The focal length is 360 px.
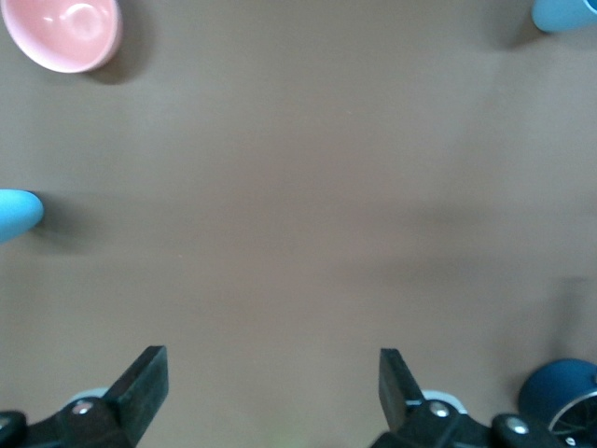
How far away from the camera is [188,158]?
1.752 ft

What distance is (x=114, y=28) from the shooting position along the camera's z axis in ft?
1.484

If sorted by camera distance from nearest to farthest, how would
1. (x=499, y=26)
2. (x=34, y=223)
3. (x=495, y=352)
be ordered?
(x=499, y=26) < (x=34, y=223) < (x=495, y=352)

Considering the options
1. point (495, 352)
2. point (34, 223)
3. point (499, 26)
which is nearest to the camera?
point (499, 26)

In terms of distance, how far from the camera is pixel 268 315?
597mm

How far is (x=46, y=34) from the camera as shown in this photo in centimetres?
47.3

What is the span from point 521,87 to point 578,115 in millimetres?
95

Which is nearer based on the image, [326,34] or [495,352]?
[326,34]

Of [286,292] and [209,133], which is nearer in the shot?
[209,133]

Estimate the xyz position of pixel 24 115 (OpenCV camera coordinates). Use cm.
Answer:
(-40.1, -16.0, 51.9)

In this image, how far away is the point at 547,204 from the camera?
54.9 cm

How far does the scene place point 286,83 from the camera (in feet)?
1.667

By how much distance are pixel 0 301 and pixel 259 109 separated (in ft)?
1.748

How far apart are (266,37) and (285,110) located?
100 mm

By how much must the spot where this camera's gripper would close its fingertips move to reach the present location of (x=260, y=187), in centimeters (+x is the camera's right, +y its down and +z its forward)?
(-5.0, -11.7, 38.1)

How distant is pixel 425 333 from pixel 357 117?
1.218 ft

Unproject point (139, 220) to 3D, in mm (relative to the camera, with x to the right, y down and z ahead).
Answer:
(-251, -7, 558)

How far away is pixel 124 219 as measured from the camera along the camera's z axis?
0.558 m

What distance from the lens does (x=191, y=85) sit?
0.510 meters

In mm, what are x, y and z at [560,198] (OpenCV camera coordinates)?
(396, -41, 546)

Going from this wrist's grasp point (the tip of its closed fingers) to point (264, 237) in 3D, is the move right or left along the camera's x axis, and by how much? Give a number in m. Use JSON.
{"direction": "left", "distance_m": 0.046}

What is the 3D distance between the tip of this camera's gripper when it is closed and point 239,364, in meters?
0.501

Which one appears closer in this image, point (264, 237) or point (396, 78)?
point (396, 78)

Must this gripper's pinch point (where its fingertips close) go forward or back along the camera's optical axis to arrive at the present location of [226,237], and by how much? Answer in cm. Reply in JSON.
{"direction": "forward", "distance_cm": 40.1}

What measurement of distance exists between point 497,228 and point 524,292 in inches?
4.88

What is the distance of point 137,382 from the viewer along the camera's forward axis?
4.81 inches

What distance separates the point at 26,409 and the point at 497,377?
33.11 inches
